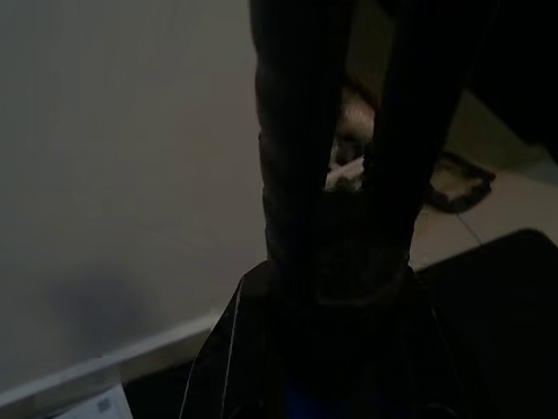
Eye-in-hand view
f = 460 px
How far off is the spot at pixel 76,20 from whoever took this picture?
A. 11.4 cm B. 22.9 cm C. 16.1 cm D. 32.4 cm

D. 32.4 cm

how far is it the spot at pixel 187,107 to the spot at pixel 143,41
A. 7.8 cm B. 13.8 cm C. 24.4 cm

A. 7.8 cm

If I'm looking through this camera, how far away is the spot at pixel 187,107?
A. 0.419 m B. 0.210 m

A. 0.419 m

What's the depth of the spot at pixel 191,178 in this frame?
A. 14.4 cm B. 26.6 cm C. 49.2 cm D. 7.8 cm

C. 49.2 cm

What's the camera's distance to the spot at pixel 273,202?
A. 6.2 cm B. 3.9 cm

A. 6.2 cm

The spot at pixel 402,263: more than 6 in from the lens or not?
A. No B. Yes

A. No

